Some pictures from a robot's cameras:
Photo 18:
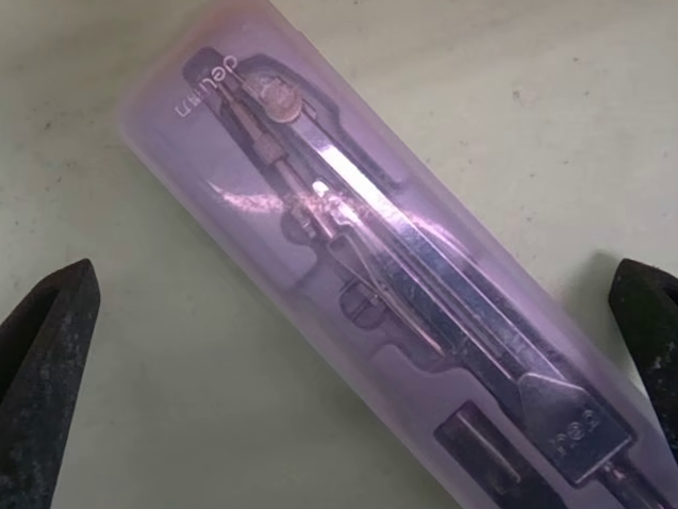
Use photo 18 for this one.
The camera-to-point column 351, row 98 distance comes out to 12.2 cm.
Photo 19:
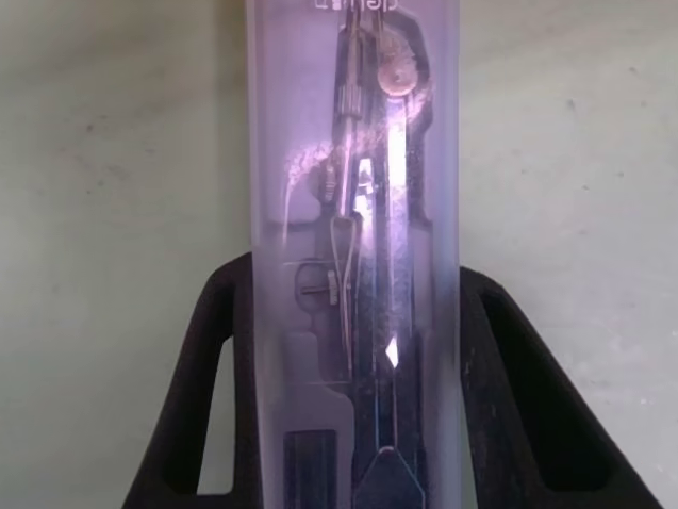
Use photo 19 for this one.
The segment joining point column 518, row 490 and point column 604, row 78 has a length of 8.3 cm.
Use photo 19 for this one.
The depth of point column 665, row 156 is 12.9 cm.
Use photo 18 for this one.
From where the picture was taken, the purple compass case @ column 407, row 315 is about 11.8 cm away.
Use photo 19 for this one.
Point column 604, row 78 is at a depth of 13.1 cm.
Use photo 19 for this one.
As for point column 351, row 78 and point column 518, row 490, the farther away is point column 351, row 78.
